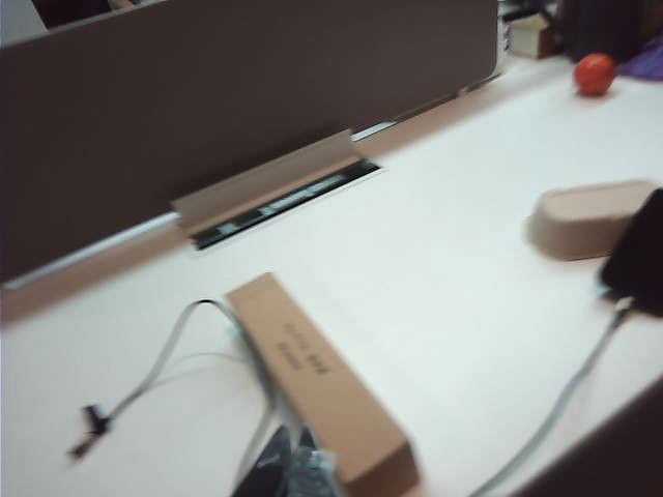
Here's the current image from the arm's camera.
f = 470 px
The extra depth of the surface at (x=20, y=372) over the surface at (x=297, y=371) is 175 mm.
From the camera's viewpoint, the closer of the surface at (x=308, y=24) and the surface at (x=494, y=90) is the surface at (x=308, y=24).
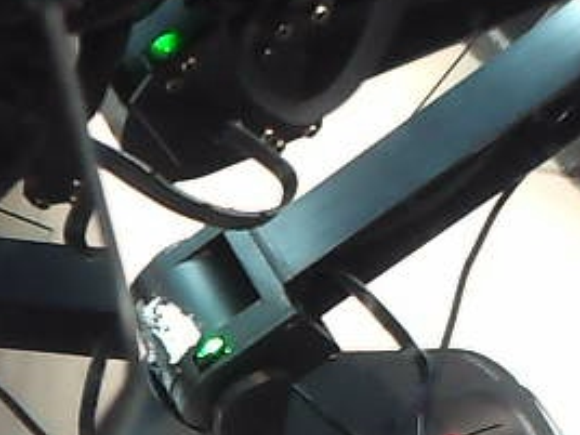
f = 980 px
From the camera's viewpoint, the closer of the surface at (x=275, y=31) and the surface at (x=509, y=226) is the surface at (x=275, y=31).
